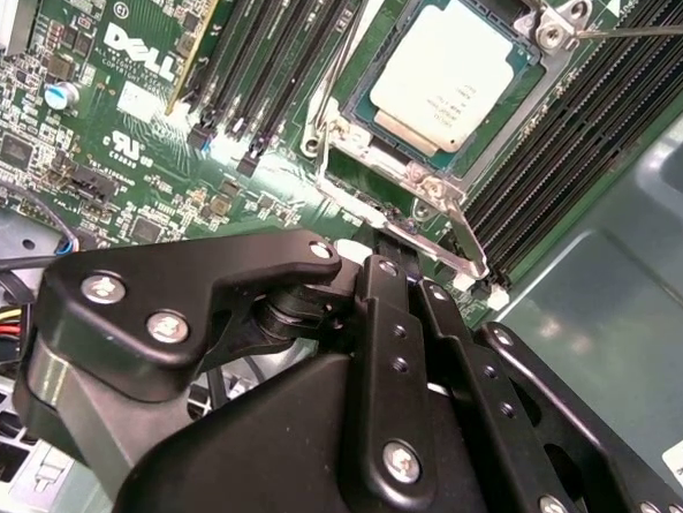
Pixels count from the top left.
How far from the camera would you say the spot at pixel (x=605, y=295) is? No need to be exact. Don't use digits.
Eighteen centimetres.
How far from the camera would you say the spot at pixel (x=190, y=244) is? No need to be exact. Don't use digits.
Nine centimetres.
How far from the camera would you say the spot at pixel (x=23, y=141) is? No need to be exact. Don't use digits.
Nineteen centimetres.
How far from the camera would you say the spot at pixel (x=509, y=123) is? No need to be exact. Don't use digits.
Eighteen centimetres.
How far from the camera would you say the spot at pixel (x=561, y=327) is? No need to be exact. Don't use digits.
Nineteen centimetres.
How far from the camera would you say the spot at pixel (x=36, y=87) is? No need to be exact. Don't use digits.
Seventeen centimetres.
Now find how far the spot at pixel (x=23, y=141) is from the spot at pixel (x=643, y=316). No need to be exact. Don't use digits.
Twenty-five centimetres.
